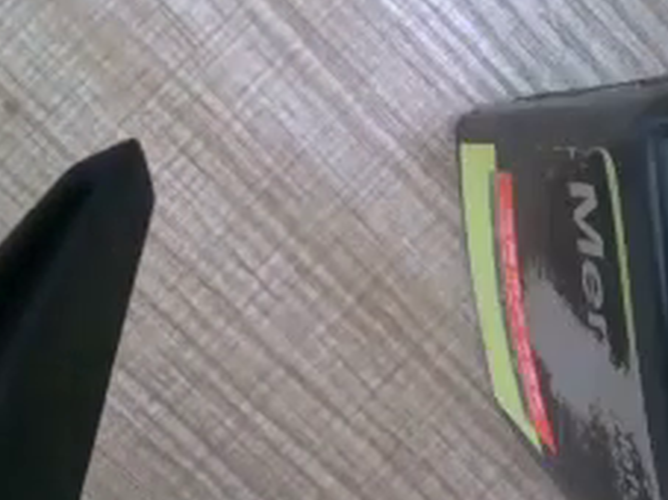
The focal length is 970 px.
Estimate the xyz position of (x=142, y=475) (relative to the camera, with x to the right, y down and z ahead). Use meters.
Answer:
(-0.033, 0.040, 0.176)

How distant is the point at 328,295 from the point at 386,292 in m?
0.011

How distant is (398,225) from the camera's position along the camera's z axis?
17.5cm

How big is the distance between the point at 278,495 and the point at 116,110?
74 millimetres

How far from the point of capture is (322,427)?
0.178 metres

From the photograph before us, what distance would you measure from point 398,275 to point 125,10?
66 millimetres

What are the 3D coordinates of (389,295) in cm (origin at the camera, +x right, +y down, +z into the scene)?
(1.1, 0.8, 17.7)

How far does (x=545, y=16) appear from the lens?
175mm

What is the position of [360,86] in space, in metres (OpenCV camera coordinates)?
(0.005, -0.029, 0.172)

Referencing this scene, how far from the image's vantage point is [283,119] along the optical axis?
171 millimetres

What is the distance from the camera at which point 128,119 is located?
16.7 cm

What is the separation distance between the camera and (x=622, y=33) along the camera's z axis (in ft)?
0.581

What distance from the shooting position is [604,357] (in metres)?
0.115

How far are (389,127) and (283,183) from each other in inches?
0.84

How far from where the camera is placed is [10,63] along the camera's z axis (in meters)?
0.164

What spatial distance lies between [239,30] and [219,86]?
10 millimetres

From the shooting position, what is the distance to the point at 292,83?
170mm

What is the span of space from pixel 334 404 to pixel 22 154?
6.9cm
